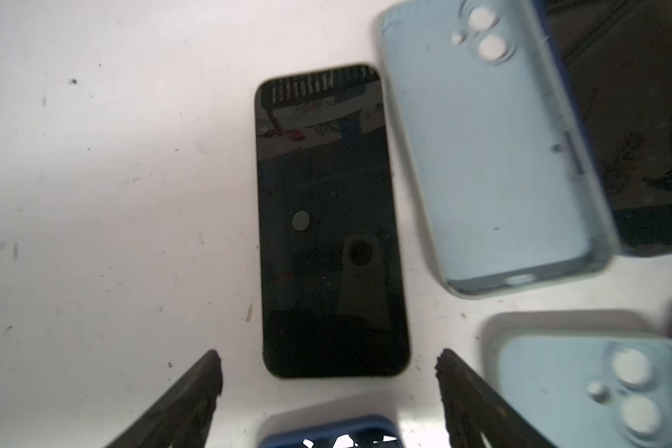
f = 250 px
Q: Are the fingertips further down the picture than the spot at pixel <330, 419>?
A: No.
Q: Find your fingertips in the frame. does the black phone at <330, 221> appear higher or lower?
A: The black phone at <330, 221> is higher in the frame.
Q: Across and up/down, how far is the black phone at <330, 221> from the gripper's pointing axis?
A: It's 0.3 centimeters to the right and 3.0 centimeters up.
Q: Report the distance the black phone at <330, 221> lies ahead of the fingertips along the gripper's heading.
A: Estimated 5.1 centimeters.
